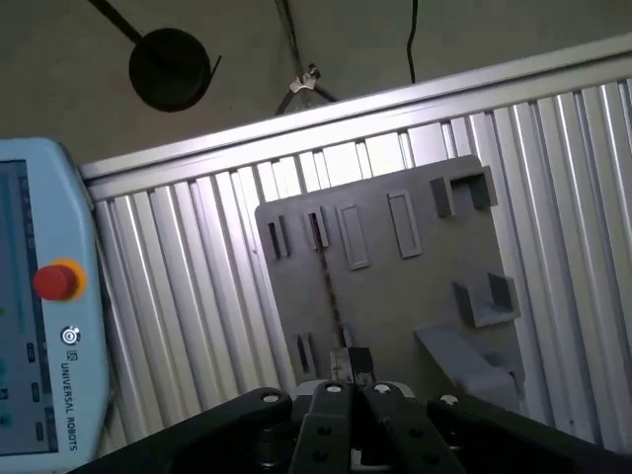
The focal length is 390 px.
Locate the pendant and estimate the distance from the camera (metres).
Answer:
(30, 297), 0.339 metres

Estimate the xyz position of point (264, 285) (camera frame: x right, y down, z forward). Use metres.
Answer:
(-0.049, 0.042, 0.363)

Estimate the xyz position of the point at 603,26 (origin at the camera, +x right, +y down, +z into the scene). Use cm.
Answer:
(80.1, -59.9, 107.8)

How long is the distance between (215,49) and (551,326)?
1.128 meters

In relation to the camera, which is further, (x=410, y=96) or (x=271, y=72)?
(x=271, y=72)

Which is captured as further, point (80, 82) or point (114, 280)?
point (80, 82)

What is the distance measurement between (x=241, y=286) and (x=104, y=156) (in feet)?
3.373

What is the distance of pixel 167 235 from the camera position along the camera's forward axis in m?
0.364

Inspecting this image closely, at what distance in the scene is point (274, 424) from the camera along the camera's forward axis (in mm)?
106

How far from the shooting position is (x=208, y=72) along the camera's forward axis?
112.7 cm

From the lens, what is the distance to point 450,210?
1.027ft

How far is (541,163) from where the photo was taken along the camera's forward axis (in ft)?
1.158

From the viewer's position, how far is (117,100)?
3.784 ft

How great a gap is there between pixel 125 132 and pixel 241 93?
1.205 feet

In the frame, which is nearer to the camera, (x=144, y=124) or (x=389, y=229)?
(x=389, y=229)

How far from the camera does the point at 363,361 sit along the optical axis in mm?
149

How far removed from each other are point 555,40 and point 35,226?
1.307 metres

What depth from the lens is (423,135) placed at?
1.152 feet

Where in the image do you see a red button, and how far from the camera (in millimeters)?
[55, 281], 315 millimeters
